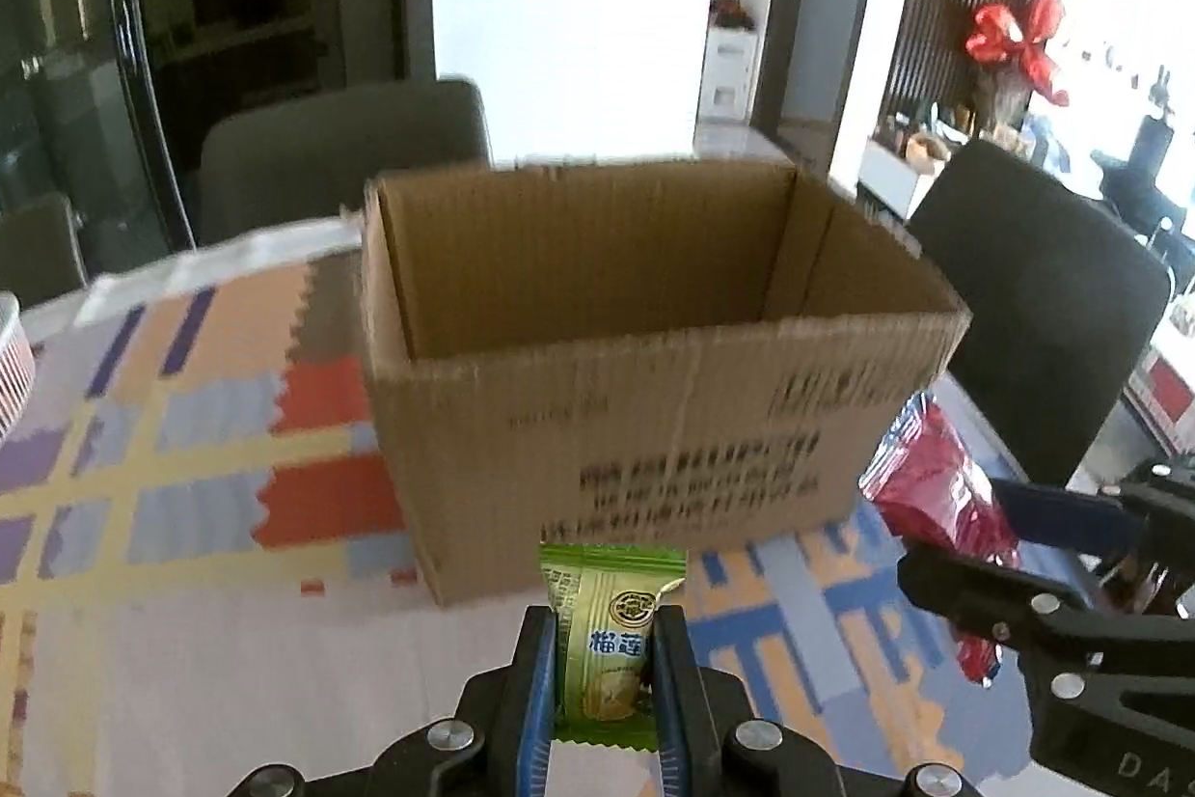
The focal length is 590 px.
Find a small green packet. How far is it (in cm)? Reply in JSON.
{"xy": [607, 590], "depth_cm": 11.7}
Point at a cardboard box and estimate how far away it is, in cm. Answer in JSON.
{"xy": [687, 355], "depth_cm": 17.8}
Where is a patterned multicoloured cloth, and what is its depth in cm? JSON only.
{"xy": [173, 594], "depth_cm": 25.9}
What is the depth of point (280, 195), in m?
0.57
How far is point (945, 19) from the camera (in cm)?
154.5
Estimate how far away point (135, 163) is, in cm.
99.7
